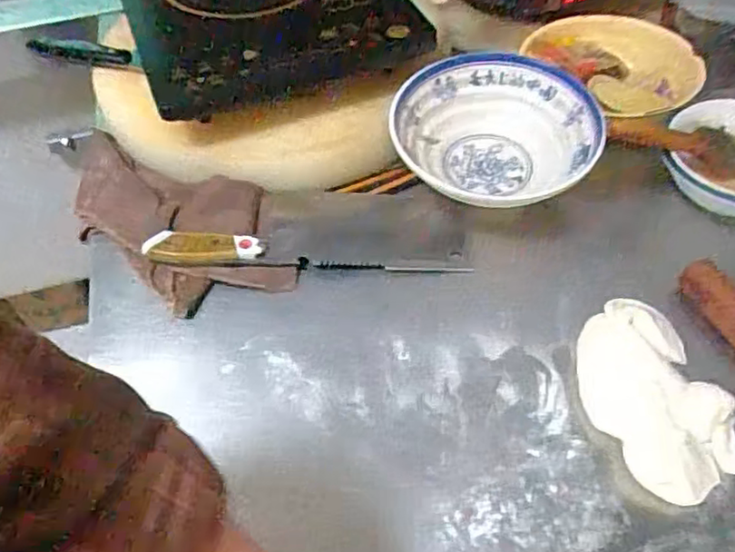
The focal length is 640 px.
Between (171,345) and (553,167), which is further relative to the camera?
(553,167)

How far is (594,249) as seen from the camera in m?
0.596

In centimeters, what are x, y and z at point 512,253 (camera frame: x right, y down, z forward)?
(13.8, -2.1, 61.4)

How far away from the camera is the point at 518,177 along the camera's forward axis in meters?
0.665

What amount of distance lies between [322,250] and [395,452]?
0.215 m

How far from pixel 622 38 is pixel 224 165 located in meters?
0.480

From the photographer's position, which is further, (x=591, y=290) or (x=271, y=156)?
(x=271, y=156)

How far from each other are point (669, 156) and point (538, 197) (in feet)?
0.471

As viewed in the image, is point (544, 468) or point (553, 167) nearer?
point (544, 468)

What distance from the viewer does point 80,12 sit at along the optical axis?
3.083 ft

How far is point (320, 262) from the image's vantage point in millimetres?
618

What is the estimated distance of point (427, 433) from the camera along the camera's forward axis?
50.5 cm

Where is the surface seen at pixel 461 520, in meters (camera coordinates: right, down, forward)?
(0.067, 0.176, 0.462)

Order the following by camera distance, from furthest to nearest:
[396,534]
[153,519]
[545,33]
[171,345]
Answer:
[545,33] → [171,345] → [396,534] → [153,519]

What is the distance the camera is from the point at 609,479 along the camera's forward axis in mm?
476

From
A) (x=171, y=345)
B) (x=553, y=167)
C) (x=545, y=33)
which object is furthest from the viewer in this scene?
(x=545, y=33)

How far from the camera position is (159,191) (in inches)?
25.71

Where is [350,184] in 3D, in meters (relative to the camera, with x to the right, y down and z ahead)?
(-0.018, -0.097, 0.682)

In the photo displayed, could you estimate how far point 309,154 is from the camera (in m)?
0.667

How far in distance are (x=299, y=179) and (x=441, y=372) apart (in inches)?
10.45

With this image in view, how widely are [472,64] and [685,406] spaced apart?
407 millimetres

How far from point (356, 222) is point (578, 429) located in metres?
0.286

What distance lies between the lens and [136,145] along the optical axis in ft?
2.348
